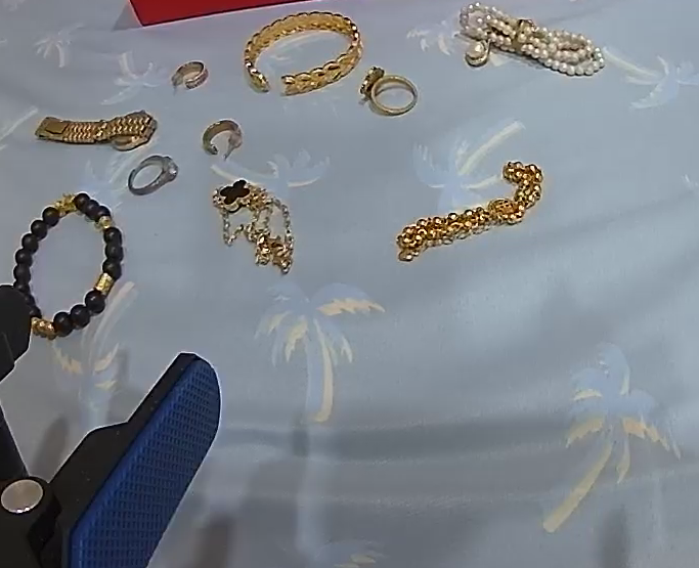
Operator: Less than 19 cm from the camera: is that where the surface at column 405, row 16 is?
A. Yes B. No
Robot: B. No
